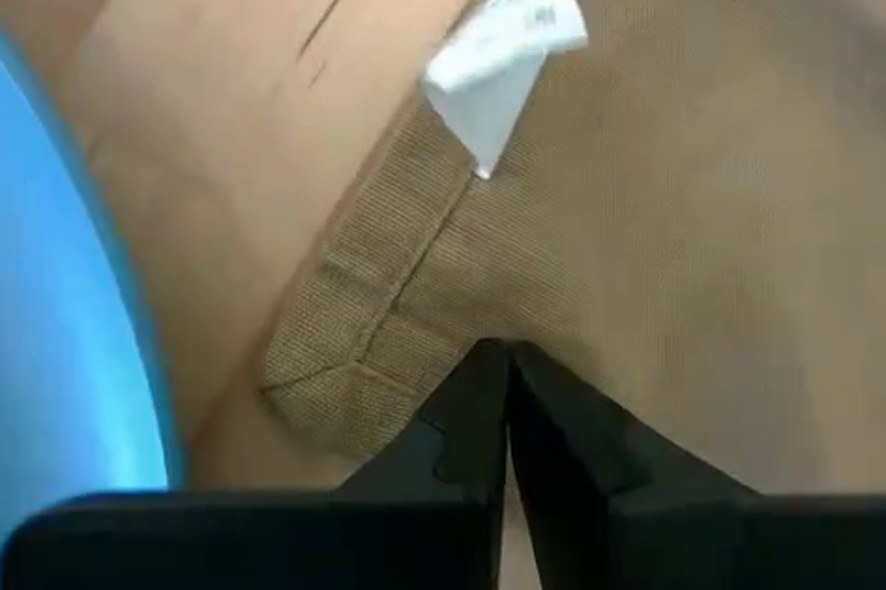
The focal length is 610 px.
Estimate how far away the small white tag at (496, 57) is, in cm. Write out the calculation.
Real size ~ 1.6 cm
Edges: (460, 30), (532, 83)
Size in pixels = sqrt((532 - 460)**2 + (83 - 30)**2) = 89 px
Depth = focal length * real size / size in pixels = 610 * 1.6 / 89 = 11.0 cm
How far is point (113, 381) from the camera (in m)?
0.085
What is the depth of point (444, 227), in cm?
10.6
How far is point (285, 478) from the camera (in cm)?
10.5
